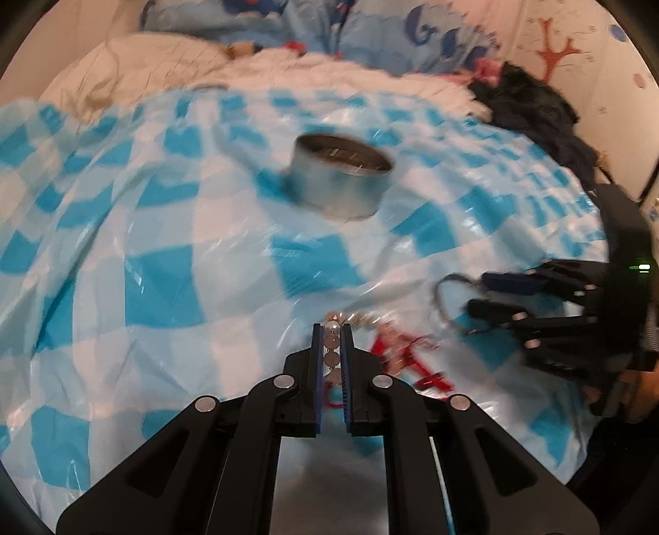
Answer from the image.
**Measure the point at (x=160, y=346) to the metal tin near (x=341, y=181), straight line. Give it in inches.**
7.0

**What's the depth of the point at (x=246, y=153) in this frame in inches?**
9.6

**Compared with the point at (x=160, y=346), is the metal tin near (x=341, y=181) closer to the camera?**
No

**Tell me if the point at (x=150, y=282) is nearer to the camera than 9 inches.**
Yes

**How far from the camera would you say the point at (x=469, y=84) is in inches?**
32.2

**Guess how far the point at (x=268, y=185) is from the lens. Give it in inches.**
9.1

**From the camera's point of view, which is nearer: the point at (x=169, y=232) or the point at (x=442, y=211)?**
point at (x=169, y=232)

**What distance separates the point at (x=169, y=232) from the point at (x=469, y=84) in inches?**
52.2

